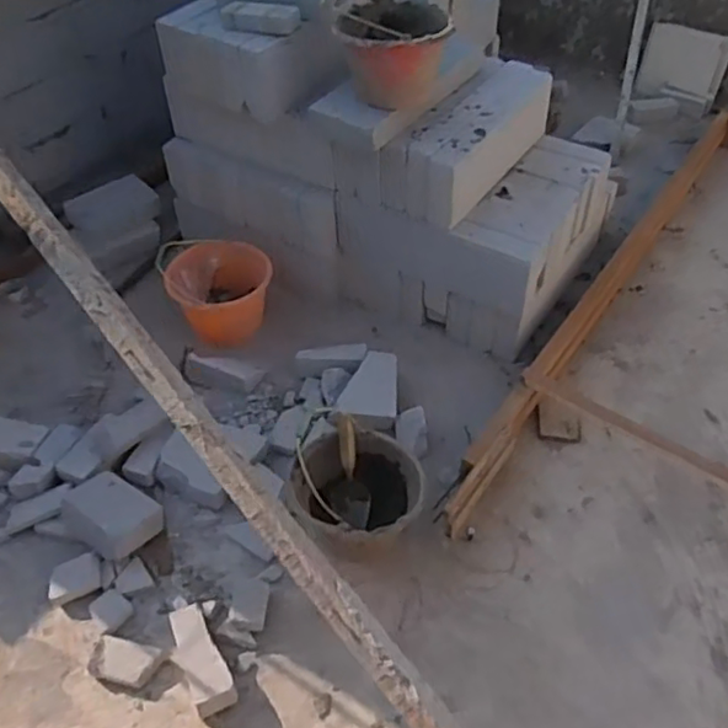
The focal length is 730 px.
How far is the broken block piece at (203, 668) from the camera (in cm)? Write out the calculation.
Endpoints: (175, 610), (224, 711)
True span ≈ 22.9 cm
Span in pixels = √((224 − 175)² + (711 − 610)²) = 112 px
Distance = focal length × true span ÷ span in pixels = 730 × 22.9 ÷ 112 = 149.3 cm
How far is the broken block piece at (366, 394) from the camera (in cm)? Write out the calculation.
Endpoints: (370, 350), (371, 428)
True span ≈ 20.0 cm
Span in pixels = √((371 − 370)² + (428 − 350)²) = 78 px
Distance = focal length × true span ÷ span in pixels = 730 × 20.0 ÷ 78 = 187.2 cm
